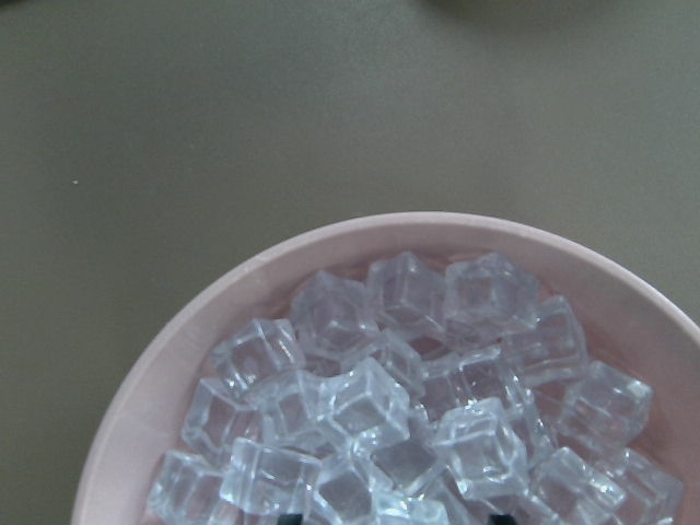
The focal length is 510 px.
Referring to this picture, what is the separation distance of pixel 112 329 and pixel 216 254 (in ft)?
0.205

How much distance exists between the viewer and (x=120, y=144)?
256mm

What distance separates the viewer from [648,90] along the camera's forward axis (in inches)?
9.63

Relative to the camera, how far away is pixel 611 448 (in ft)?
0.598

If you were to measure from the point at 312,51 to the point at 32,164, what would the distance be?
153mm

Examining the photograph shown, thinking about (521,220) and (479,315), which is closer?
(479,315)

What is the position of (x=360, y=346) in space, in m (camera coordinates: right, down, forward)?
(0.003, 0.030, 0.179)

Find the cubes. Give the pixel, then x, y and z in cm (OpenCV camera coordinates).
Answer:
(405, 405), at (1.9, 5.0, 17.4)

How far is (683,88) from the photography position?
0.244 metres

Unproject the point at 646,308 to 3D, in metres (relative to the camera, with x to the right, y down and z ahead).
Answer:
(0.114, 0.019, 0.194)

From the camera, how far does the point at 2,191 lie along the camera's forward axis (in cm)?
25.6

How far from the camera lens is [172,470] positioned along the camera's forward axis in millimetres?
175

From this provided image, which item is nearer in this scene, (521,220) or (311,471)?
(311,471)

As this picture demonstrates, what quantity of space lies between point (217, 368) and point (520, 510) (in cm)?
11.6

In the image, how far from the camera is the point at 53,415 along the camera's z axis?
24.4 centimetres

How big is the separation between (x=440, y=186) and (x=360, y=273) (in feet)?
0.279

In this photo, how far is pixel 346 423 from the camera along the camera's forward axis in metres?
0.170
